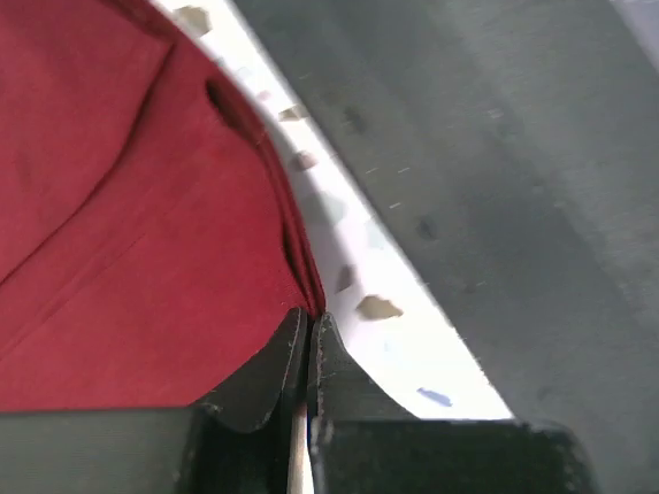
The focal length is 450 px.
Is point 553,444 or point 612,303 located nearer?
point 553,444

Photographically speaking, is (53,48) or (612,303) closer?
(612,303)

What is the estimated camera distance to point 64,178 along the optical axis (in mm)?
226

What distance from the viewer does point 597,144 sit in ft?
0.512

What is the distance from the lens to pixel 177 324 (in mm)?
224

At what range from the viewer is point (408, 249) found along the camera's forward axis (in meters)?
0.186

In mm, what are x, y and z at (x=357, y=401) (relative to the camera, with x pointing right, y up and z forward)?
(5, -27, 77)

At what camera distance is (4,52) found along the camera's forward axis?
218 millimetres

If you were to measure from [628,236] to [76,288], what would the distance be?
257 mm

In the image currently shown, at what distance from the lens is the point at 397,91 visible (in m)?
0.175

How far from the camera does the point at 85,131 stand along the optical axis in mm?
216

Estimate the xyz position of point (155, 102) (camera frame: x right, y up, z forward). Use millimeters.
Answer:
(-79, 66, 205)

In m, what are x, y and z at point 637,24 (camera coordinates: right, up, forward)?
(0.103, 0.074, 0.146)

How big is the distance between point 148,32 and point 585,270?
20.7 cm

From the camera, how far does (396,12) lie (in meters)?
0.170

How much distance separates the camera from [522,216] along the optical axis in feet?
0.554

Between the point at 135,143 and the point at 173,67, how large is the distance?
0.040 m

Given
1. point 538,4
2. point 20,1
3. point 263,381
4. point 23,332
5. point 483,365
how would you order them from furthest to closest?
point 23,332 → point 20,1 → point 483,365 → point 538,4 → point 263,381

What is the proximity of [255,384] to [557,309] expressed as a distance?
13.3cm

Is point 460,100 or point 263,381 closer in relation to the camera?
point 263,381

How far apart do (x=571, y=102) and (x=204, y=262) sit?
166 millimetres

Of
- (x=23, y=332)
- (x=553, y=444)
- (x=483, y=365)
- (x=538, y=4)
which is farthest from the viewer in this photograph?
(x=23, y=332)

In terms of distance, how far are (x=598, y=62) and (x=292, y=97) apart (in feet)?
0.380
